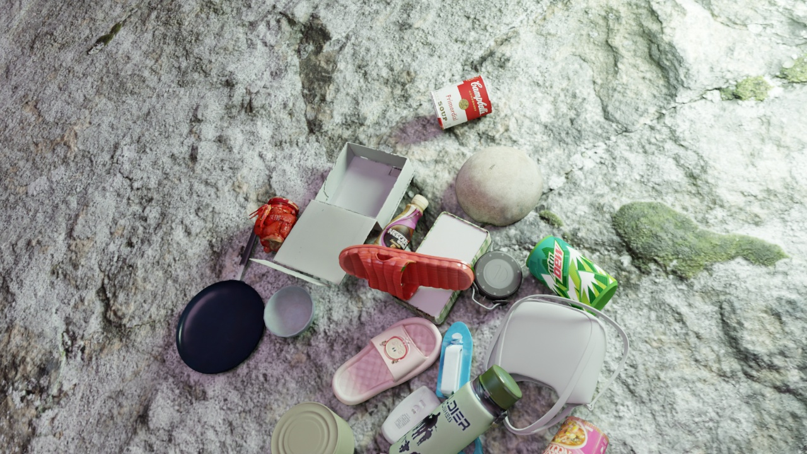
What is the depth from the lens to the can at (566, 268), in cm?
102.1
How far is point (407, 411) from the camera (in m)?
0.99
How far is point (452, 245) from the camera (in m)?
1.08
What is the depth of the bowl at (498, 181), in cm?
115.5
